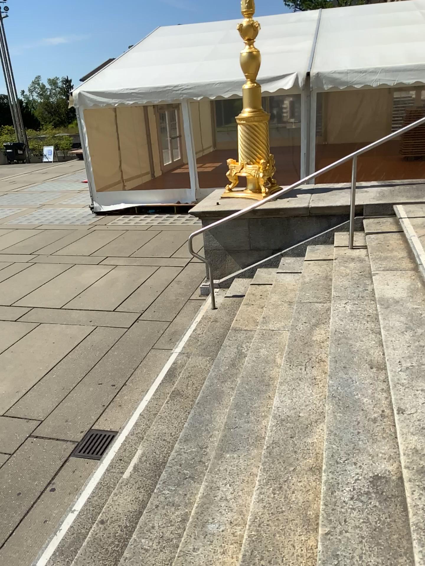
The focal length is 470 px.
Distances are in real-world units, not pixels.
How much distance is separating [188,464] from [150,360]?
1.83m

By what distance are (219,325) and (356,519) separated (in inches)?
118

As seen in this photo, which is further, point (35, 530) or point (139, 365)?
point (139, 365)

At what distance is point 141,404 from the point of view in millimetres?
3729

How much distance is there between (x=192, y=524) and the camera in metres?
2.20

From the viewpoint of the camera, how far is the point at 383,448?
6.93ft

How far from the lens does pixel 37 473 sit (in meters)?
3.32

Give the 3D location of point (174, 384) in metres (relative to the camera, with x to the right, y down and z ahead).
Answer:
(-0.30, 0.88, 3.84)

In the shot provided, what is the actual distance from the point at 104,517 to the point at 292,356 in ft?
5.13

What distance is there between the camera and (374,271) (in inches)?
156

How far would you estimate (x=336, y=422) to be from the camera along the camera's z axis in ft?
7.69

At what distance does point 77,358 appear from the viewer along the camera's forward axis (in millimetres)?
4758

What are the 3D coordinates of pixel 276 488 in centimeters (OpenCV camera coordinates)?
(30, 97, 215)

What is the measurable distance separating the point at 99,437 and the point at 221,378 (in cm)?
103

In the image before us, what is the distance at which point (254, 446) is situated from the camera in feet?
8.48

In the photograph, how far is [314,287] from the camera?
443 centimetres

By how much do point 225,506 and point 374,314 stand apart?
5.43 ft

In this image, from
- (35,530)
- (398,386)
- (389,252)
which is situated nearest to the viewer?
(398,386)

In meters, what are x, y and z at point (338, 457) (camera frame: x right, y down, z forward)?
(0.57, 0.81, 2.09)

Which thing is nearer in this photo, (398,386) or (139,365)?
(398,386)

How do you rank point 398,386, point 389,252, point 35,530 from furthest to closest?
1. point 389,252
2. point 35,530
3. point 398,386

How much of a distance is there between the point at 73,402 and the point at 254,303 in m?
2.01
